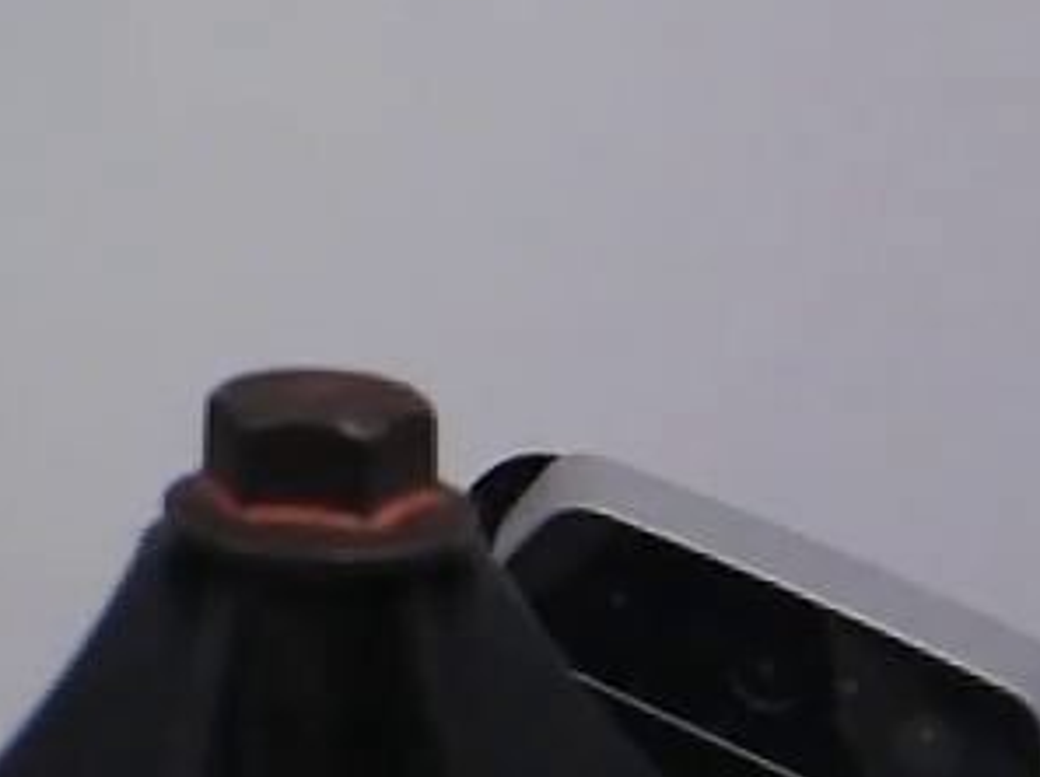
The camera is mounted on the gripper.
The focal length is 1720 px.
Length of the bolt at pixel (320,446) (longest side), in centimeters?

roughly 1.5 cm

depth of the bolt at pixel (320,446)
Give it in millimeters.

roughly 109 mm

